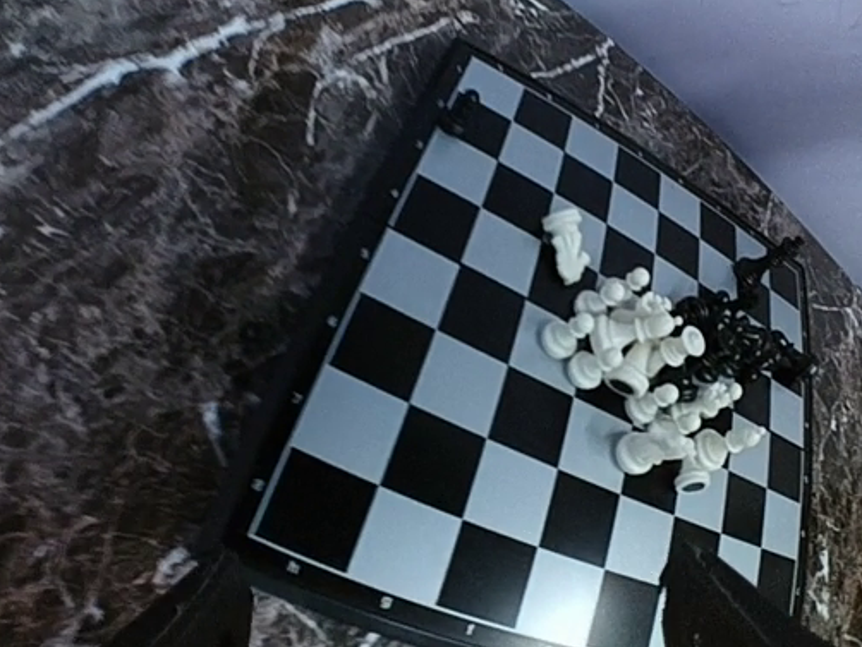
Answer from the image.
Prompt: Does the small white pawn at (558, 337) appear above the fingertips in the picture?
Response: Yes.

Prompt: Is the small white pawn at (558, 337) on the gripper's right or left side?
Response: Right.

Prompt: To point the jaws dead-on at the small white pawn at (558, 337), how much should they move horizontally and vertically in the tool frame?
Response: Right 43 mm; down 30 mm.

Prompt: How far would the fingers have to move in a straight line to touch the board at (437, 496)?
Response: About 102 mm.

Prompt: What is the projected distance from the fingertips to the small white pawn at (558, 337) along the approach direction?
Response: About 140 mm.

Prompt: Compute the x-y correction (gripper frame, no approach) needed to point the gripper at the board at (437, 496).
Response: Left 5 mm; down 60 mm.

